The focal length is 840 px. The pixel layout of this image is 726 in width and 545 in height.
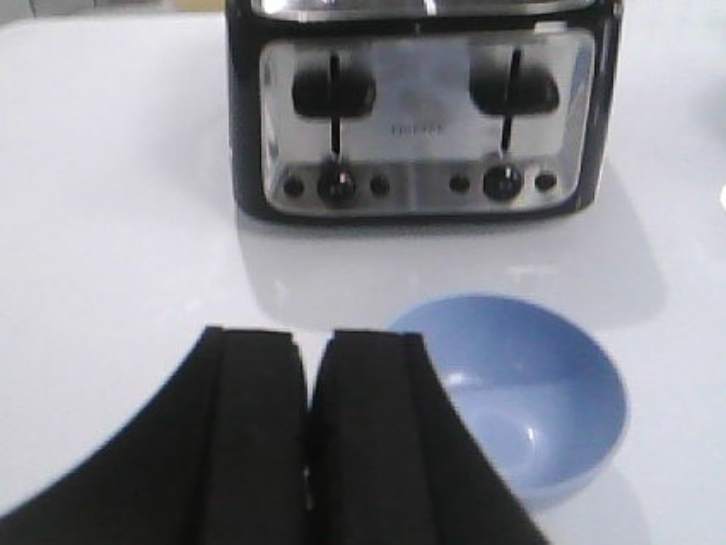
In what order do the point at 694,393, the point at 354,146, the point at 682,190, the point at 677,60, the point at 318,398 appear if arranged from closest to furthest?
the point at 318,398
the point at 694,393
the point at 354,146
the point at 682,190
the point at 677,60

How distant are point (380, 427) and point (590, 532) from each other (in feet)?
1.276

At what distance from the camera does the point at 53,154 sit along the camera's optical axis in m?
0.697

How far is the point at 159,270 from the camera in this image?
0.591 m

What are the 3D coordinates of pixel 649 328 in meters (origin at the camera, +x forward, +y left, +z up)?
(0.550, -0.181, -0.035)

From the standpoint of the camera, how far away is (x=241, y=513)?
79 mm

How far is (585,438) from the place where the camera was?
0.455 metres

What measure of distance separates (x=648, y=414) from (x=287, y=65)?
0.298m

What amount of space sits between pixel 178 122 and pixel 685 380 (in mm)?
459

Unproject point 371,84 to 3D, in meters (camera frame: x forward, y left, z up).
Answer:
(0.531, -0.006, 0.121)

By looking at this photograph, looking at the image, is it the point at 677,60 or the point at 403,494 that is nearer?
the point at 403,494

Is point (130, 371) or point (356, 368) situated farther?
point (130, 371)

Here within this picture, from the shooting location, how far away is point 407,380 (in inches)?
4.09

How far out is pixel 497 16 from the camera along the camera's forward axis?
504 mm

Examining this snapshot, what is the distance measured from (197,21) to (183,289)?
0.426 m

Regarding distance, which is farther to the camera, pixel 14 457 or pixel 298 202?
pixel 298 202

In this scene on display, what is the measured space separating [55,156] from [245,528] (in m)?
0.678

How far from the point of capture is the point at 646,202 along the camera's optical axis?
0.646 meters

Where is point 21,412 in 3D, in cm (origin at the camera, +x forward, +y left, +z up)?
(50.0, 20.4, -8.3)

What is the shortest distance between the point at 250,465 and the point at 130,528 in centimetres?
1.7

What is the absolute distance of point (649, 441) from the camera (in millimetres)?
488

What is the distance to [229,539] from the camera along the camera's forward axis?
0.248 feet

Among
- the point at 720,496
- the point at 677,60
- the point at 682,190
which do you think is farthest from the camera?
the point at 677,60
